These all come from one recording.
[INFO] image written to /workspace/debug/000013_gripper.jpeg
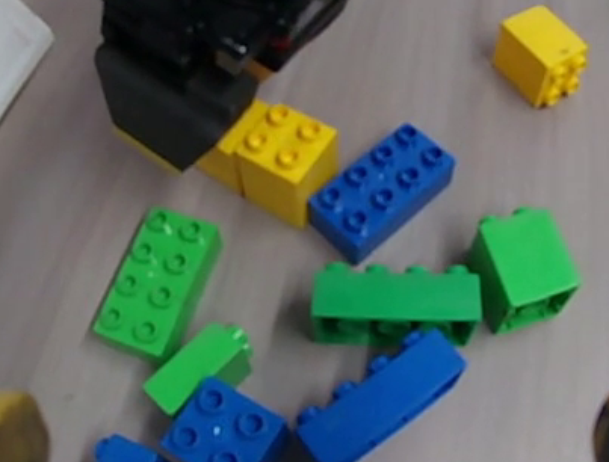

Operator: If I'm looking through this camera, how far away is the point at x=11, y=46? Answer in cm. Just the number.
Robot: 30.6
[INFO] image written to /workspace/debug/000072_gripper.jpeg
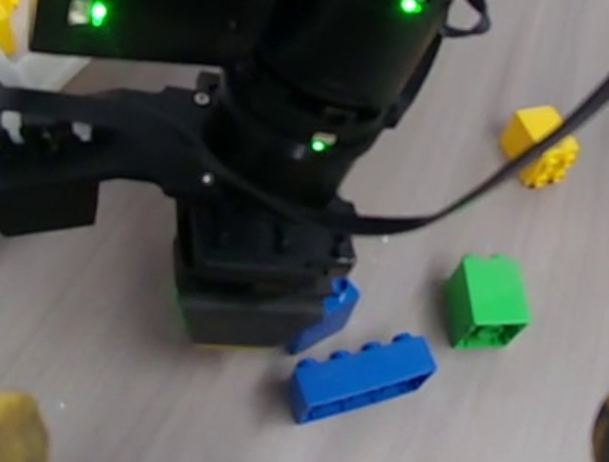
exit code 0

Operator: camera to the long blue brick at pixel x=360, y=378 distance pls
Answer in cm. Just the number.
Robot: 27.6
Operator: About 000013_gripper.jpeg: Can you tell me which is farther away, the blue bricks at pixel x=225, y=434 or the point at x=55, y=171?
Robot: point at x=55, y=171
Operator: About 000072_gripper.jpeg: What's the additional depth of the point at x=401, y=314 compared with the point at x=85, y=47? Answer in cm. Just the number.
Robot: 19.2
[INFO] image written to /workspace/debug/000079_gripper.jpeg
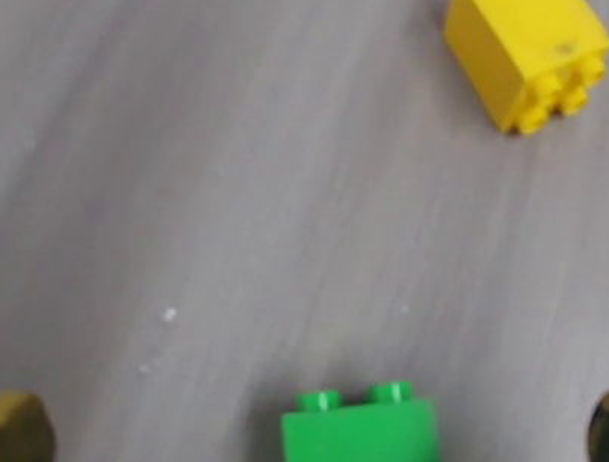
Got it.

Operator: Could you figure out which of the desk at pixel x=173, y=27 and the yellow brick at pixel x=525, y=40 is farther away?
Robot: desk
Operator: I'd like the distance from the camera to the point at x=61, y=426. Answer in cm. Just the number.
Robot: 15.9
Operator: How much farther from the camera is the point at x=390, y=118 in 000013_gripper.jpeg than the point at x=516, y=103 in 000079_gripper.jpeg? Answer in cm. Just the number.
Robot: 15.5
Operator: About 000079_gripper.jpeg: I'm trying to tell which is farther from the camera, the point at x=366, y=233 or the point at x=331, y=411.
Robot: point at x=366, y=233
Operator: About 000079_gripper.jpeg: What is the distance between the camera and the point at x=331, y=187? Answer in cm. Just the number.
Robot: 17.6
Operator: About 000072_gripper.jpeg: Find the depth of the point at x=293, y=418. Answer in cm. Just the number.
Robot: 29.3
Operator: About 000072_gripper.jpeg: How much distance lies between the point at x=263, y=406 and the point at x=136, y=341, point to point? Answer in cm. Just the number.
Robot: 6.9
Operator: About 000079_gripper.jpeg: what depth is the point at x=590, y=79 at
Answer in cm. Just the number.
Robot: 15.7
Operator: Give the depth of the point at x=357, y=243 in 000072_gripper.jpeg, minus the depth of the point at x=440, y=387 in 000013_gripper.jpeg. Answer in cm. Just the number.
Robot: 13.4
